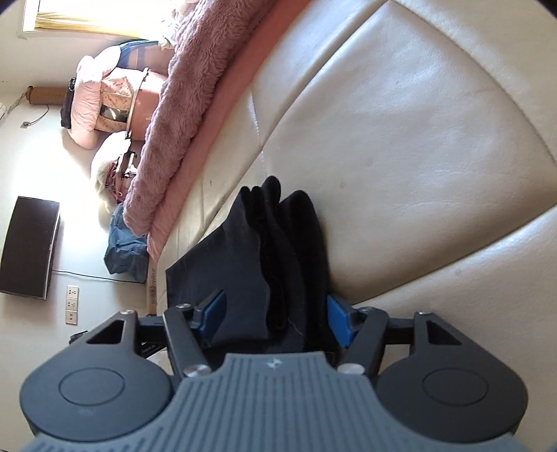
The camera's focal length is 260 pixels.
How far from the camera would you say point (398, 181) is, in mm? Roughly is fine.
The camera sees point (398, 181) at a depth of 118 mm.

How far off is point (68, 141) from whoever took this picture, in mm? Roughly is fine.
From the lens, point (68, 141) is about 1650 mm away.

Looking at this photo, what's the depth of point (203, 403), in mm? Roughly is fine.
The depth of point (203, 403) is 44 mm.

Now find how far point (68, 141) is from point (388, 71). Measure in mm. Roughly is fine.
The distance of point (388, 71) from point (68, 141) is about 2548 mm.

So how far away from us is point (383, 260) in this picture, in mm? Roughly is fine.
From where the picture was taken, point (383, 260) is about 121 mm away.

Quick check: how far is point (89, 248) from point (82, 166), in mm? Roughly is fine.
The estimated distance from point (82, 166) to point (89, 248) is 742 mm.

